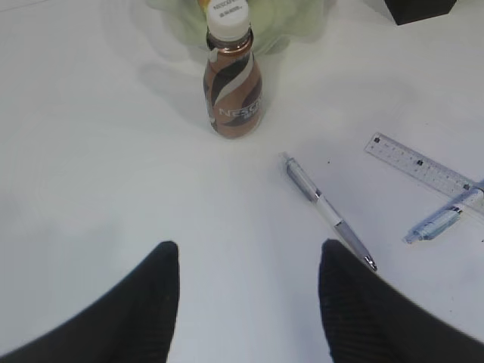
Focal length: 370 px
Operator: How far is the bottle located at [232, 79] from the fingertips along the camera's axes (x right, y down, z forward)? Express x, y, z in m as the signed offset from the fingertips to it.
Robot: [-0.011, -0.109, 0.200]
